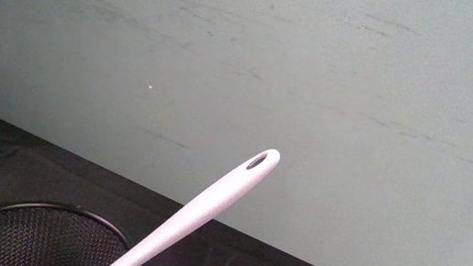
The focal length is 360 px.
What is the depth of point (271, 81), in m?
0.667
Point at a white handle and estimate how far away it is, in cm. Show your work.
Location: (224, 193)
Endpoints: (165, 221), (179, 240)
Size in pixels = √((179 − 165)² + (240 − 221)²) = 24 px
Physical size ≈ 1.1 cm
Distance = focal length × physical size / size in pixels = 360 × 1.1 / 24 = 16.5 cm
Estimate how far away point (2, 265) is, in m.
0.198
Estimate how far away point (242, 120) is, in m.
0.709
